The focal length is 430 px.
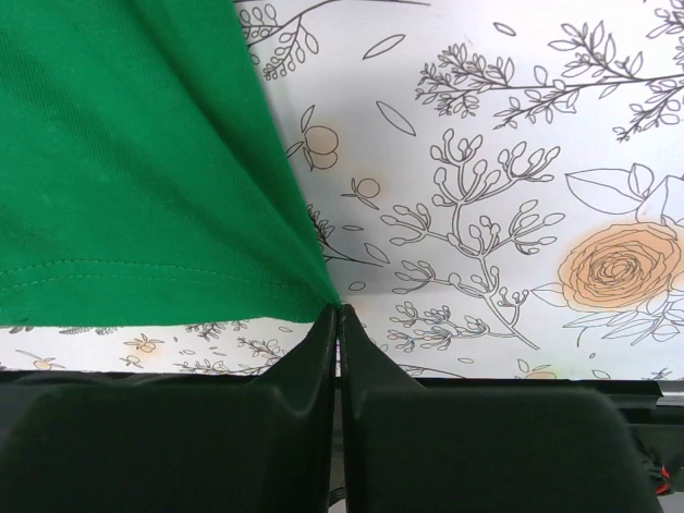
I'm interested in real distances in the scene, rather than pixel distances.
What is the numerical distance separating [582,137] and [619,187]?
0.070 feet

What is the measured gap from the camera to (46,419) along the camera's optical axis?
32 millimetres

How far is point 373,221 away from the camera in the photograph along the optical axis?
13.7cm

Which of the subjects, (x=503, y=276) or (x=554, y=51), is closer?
(x=554, y=51)

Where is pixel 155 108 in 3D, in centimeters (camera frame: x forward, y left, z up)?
(11.7, 5.1, 4.1)

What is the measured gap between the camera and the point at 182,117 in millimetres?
118

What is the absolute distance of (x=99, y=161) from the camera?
129 millimetres

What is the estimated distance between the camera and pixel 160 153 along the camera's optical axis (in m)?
0.12

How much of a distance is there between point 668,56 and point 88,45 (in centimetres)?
14.2

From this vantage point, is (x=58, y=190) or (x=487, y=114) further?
(x=58, y=190)

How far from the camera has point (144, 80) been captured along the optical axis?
0.370ft

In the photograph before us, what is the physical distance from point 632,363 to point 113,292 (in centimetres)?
21.0

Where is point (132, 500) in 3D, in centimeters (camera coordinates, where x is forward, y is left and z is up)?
(2.9, 1.4, -1.7)

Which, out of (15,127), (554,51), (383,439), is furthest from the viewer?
(15,127)

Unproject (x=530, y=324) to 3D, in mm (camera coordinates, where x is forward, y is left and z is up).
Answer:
(162, -72, -26)

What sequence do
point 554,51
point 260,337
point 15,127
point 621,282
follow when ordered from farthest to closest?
point 260,337, point 621,282, point 15,127, point 554,51

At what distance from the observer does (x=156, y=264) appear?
155 millimetres

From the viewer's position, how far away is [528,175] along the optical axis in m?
0.12

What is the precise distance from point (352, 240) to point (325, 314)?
27 mm

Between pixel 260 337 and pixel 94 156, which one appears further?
pixel 260 337

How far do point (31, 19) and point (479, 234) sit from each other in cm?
13.6

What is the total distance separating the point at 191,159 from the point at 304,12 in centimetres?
5.2

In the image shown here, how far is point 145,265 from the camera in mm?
156
